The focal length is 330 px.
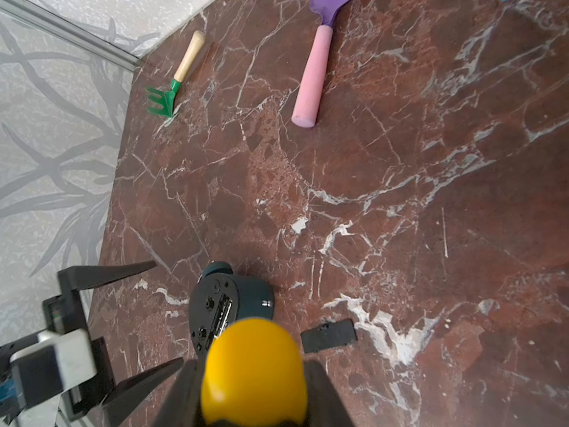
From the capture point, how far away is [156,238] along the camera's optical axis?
54.2 cm

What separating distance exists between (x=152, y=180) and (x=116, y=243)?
162 millimetres

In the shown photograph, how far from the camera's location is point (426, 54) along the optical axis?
0.954 ft

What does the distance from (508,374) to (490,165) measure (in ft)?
0.415

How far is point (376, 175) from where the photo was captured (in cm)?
30.5

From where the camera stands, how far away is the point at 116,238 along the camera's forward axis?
65.3cm

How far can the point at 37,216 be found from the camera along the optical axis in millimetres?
661

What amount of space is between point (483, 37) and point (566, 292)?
17.5 centimetres

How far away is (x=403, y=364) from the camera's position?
10.65 inches

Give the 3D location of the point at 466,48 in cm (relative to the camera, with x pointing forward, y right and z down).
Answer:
(27.0, 14.3, -12.3)

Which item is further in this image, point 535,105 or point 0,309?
point 0,309

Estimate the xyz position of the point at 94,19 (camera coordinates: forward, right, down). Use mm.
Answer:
(656, -419, -398)

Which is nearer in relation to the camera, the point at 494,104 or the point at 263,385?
the point at 263,385

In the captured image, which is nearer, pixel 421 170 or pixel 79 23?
pixel 421 170

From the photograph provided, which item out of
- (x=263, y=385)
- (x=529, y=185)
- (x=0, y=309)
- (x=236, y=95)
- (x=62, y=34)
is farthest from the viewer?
(x=62, y=34)

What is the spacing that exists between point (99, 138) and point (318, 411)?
842 mm

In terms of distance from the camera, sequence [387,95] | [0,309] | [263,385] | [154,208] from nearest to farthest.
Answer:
[263,385] < [387,95] < [154,208] < [0,309]

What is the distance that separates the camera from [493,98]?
0.833ft

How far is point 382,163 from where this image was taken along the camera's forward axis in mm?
303

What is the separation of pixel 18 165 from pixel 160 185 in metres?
0.346

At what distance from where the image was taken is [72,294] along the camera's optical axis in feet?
0.965

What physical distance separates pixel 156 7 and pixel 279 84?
16.02 inches

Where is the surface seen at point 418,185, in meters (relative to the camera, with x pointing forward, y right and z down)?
(0.280, 0.106, -0.022)
